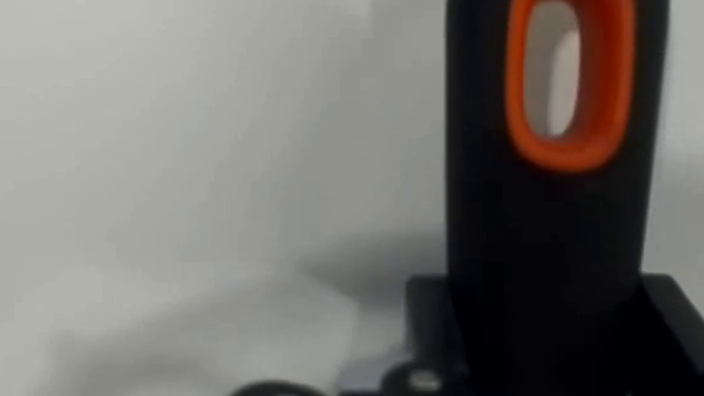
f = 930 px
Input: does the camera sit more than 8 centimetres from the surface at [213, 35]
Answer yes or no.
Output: yes
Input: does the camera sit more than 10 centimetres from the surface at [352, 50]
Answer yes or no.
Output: yes
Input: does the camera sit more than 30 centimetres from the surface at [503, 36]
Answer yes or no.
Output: no
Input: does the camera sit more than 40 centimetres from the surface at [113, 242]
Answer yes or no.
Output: no
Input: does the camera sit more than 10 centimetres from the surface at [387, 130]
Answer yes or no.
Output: yes
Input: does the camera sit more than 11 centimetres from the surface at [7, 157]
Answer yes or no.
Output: yes
